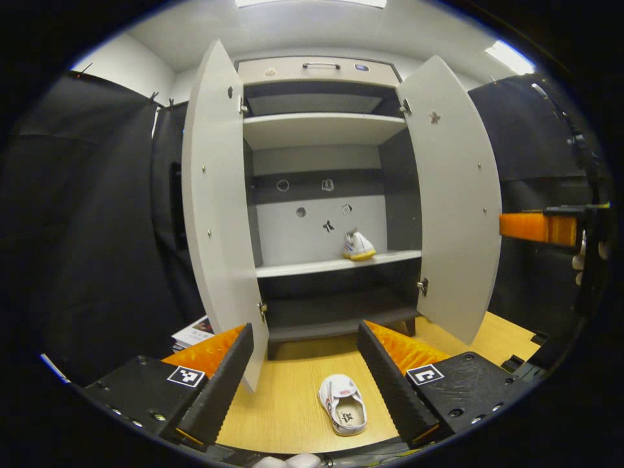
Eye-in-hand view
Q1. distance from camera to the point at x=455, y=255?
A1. From the look of it, the point at x=455, y=255 is 387 mm from the camera.

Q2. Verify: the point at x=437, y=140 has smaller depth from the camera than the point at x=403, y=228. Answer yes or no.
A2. Yes

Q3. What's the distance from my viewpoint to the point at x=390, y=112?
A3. The camera's distance to the point at x=390, y=112 comes out to 541 mm.

